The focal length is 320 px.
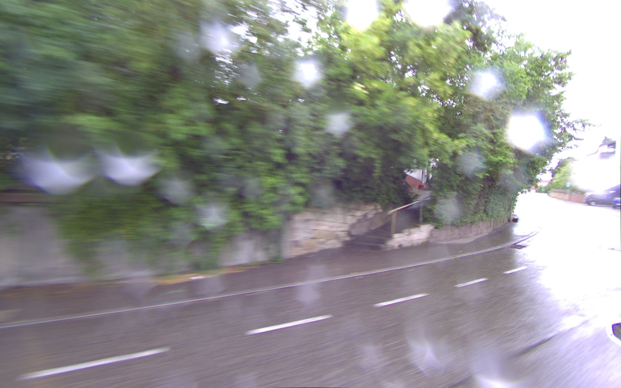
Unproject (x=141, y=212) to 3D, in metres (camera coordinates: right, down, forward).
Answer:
(-3.13, 0.29, 5.84)

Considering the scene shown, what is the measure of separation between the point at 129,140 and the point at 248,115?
2296 mm

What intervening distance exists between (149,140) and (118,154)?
104 cm

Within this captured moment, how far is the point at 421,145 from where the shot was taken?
330 inches

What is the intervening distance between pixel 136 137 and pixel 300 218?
4.25m

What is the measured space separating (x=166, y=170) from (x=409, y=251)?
20.7 feet

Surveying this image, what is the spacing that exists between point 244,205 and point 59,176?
10.5 ft

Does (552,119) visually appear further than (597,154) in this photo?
No

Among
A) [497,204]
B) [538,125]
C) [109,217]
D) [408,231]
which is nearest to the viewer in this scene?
[109,217]

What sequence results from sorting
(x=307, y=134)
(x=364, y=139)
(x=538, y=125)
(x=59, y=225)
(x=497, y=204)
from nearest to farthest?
(x=59, y=225) < (x=307, y=134) < (x=364, y=139) < (x=538, y=125) < (x=497, y=204)

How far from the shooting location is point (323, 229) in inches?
350

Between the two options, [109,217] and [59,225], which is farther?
[109,217]

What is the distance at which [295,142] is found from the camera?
6820 mm

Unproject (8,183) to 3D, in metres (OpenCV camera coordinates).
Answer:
(-5.06, -0.20, 5.29)

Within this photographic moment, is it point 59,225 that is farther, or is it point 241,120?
point 241,120

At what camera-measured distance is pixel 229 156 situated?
23.2 ft

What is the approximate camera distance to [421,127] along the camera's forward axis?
8590 mm

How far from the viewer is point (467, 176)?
11.8 m

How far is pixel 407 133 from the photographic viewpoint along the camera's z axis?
786 cm

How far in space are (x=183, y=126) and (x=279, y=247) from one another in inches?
140

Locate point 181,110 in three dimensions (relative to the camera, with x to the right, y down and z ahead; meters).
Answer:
(-2.11, -1.33, 5.11)

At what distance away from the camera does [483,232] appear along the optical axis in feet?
43.4

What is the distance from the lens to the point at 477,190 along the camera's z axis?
13.5 m
